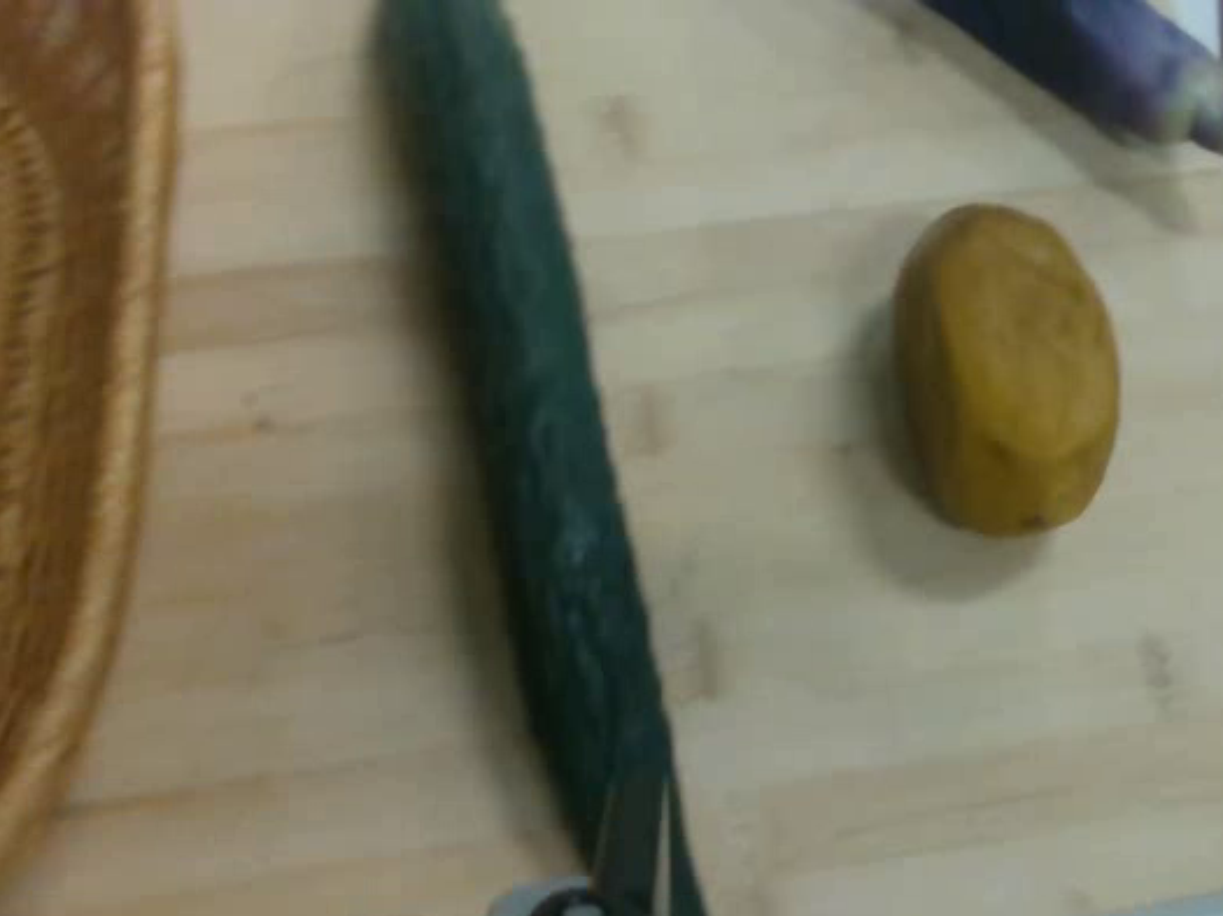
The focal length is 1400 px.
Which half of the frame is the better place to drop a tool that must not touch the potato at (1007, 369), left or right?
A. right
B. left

B

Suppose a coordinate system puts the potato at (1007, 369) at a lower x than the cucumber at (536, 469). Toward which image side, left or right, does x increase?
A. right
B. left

B

